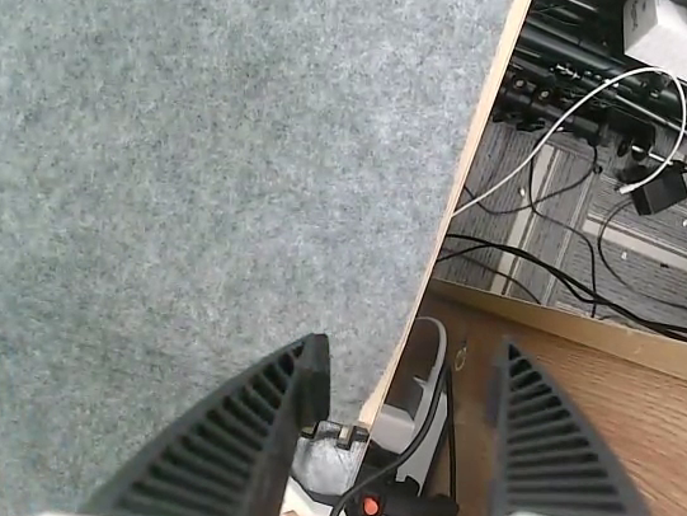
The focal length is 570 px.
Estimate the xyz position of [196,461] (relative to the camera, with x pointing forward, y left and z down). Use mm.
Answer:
(90, 23, 32)

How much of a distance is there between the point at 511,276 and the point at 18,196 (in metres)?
0.888

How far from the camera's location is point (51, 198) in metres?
0.236

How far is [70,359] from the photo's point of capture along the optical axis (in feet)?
0.808

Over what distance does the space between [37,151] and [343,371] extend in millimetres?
154

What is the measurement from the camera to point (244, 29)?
0.247 m

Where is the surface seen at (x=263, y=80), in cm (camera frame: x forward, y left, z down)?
(24.7, 3.4, -7.6)

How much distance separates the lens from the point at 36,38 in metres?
0.239

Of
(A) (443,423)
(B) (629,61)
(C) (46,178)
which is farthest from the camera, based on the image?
(B) (629,61)

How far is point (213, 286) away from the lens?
238 mm

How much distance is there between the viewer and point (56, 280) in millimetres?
238

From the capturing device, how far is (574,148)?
3.270 feet

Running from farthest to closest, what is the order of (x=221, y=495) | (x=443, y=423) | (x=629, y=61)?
(x=629, y=61) → (x=443, y=423) → (x=221, y=495)

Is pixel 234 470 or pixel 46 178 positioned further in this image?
pixel 46 178

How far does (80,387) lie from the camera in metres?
0.248

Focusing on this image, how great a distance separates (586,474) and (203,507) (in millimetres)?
57

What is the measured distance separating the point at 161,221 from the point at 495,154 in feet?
2.810

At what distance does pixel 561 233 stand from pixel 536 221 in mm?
51

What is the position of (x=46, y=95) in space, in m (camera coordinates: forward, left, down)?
(0.239, 0.121, -0.066)

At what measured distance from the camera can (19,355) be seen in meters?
0.244

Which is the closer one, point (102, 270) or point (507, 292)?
point (102, 270)

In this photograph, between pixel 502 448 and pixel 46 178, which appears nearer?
pixel 502 448

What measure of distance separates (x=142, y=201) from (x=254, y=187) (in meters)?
0.045
